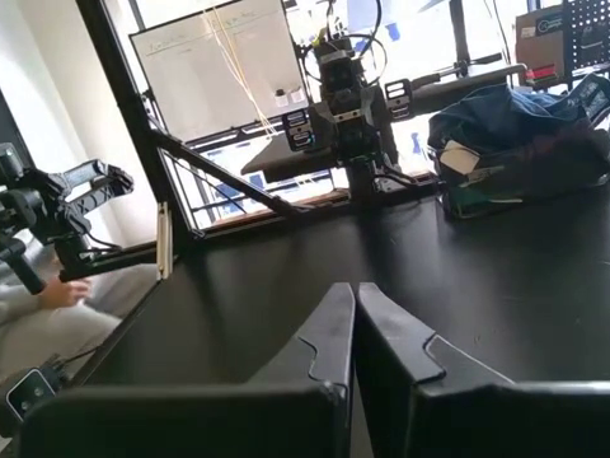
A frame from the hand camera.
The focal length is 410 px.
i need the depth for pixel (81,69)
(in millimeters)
About 2895 millimeters

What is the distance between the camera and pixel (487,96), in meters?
About 0.558 meters

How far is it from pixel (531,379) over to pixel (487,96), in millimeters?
About 399 millimeters

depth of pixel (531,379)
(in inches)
About 11.7 inches

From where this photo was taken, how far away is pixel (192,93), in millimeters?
About 3207 millimeters

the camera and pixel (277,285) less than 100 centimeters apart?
Yes

